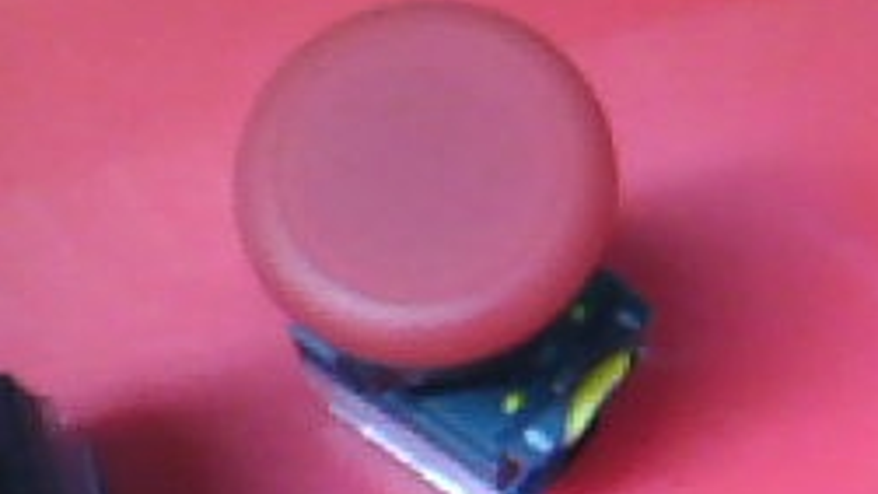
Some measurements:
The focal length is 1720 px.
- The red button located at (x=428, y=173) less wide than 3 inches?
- Yes
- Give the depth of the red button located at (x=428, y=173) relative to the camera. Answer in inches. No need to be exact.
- 7 inches
